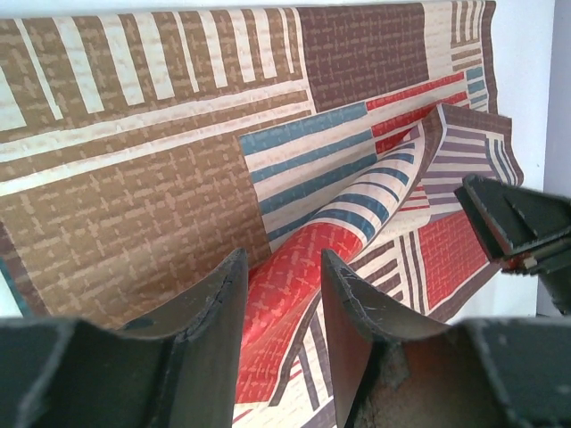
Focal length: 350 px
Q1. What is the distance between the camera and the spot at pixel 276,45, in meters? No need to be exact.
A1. 0.28

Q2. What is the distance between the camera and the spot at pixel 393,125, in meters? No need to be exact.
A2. 0.37

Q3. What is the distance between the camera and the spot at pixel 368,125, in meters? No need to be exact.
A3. 0.35

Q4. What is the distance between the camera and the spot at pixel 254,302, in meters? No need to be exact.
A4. 0.22

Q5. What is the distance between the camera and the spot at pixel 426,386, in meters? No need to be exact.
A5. 0.05

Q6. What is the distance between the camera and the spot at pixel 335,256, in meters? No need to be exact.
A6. 0.13

